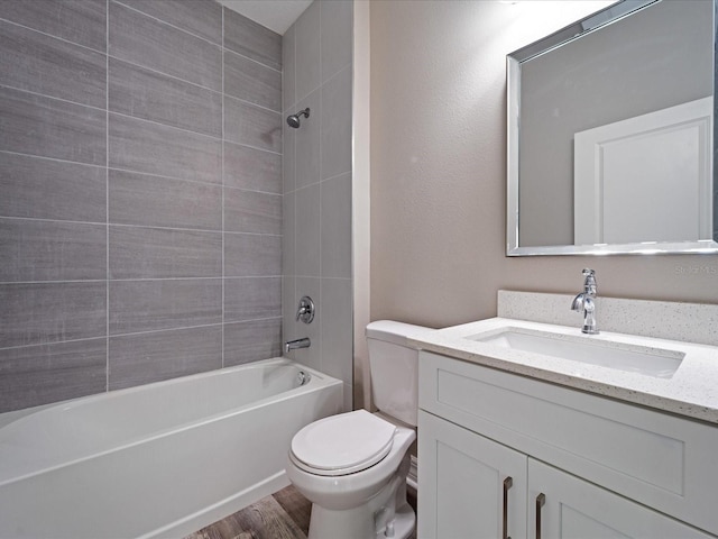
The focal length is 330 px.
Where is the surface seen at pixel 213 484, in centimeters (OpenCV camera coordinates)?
(-63, 93, 142)

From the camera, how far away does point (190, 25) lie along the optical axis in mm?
1942

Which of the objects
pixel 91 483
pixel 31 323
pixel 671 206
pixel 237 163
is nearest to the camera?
pixel 671 206

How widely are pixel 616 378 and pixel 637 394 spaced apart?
54 mm

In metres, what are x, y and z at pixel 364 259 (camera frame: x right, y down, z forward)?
(0.03, -0.06, 1.88)

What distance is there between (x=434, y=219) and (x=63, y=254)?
71.1 inches

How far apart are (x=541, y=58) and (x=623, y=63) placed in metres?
0.27

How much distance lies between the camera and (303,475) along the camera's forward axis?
107 cm

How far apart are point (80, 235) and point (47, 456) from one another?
0.98 metres

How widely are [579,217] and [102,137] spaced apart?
7.24 ft

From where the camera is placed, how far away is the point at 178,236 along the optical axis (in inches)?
75.4

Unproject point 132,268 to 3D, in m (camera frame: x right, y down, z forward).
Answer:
(-1.23, 0.00, 1.77)

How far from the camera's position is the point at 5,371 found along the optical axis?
1.46 meters

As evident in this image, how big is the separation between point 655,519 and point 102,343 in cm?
216

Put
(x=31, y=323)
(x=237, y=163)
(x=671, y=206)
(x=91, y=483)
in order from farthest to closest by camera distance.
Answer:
(x=237, y=163), (x=31, y=323), (x=91, y=483), (x=671, y=206)

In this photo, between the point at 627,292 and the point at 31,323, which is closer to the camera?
the point at 627,292

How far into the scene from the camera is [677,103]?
36.1 inches

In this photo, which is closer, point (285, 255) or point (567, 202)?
point (567, 202)

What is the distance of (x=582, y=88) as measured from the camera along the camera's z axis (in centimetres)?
110

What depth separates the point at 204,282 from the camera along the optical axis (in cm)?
201

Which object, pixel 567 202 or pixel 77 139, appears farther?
pixel 77 139

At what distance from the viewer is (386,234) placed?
182 centimetres

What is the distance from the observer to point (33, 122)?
1508 millimetres
